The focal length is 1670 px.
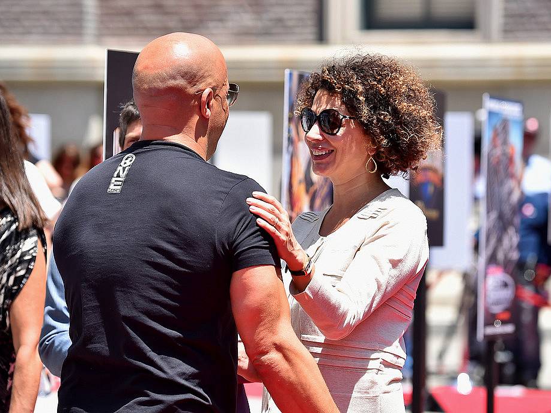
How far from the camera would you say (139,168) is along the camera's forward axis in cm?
394

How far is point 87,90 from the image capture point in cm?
2074

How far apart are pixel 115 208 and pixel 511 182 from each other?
21.4ft

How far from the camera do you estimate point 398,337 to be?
4912mm

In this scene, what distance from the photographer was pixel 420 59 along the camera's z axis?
20.0m

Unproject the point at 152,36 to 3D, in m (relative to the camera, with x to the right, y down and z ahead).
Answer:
(-1.58, -2.17, 21.40)

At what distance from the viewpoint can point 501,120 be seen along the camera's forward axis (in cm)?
997

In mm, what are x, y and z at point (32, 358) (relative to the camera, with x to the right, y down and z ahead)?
(-739, 462, 5087)

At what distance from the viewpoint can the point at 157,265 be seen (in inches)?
150

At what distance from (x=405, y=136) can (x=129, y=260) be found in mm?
1614

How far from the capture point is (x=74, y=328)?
4076 mm

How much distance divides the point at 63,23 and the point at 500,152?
467 inches

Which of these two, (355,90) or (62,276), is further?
(355,90)

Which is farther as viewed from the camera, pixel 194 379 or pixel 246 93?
pixel 246 93

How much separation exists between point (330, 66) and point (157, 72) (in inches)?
57.4

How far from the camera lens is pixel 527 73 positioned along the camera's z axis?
64.4ft

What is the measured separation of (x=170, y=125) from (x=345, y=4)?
1700cm

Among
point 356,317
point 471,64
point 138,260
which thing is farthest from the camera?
point 471,64

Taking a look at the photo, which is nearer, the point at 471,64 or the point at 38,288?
the point at 38,288

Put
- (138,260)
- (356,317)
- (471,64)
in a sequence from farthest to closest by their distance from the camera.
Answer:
1. (471,64)
2. (356,317)
3. (138,260)

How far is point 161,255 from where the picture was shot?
12.5 feet

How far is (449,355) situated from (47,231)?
8662 millimetres

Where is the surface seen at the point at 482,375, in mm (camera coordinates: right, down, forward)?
(1884, 1537, 15195)
